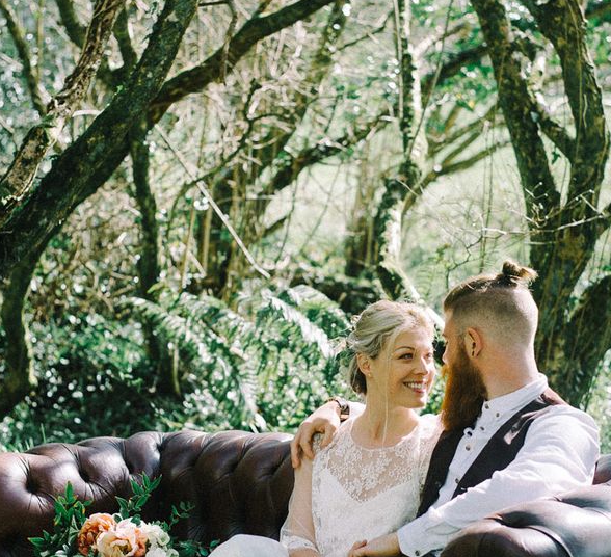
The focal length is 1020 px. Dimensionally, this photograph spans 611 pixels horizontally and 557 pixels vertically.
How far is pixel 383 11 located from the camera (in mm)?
8725

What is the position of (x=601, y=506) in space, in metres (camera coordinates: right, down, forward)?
(0.79, 0.61, 2.74)

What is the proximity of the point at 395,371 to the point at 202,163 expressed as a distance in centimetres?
414

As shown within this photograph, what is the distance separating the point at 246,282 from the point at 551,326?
2723mm

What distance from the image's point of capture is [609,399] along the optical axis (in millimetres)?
7213

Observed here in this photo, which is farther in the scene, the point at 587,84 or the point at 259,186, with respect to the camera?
the point at 259,186

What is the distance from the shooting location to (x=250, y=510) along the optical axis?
4010 millimetres

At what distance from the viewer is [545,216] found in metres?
5.10

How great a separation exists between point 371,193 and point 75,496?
17.4 feet

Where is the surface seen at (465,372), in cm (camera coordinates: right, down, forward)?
(50, 29, 322)

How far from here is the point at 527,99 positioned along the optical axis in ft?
17.5

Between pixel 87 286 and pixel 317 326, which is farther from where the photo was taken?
pixel 87 286

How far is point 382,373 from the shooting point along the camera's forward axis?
3414 mm

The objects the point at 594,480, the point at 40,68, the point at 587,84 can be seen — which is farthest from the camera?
the point at 40,68

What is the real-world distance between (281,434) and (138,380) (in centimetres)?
293

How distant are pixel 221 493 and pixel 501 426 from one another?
4.63 feet

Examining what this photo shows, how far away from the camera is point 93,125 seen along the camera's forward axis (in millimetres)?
3849

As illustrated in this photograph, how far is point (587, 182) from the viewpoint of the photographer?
16.7ft

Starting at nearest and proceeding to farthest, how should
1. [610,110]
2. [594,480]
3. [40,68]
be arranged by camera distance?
[594,480]
[40,68]
[610,110]

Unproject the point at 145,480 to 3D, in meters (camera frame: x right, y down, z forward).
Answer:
(-0.60, 0.76, 3.85)

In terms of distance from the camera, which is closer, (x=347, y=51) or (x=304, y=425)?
(x=304, y=425)

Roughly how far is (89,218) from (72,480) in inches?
150

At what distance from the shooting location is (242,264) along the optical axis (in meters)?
7.40
